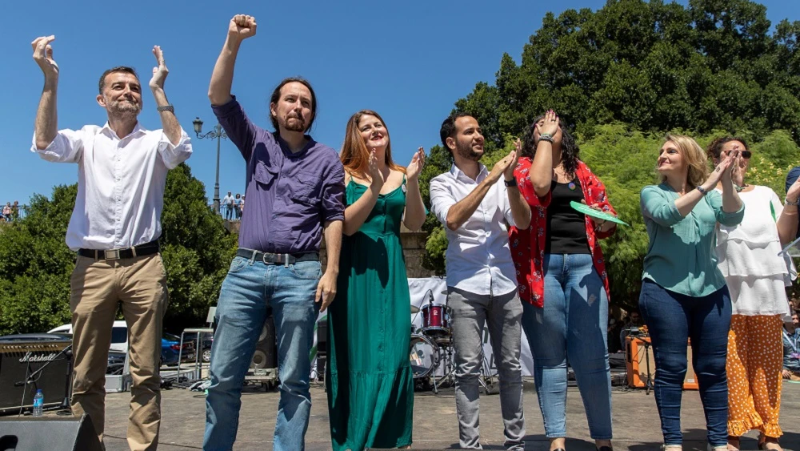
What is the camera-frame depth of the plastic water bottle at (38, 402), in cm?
703.5
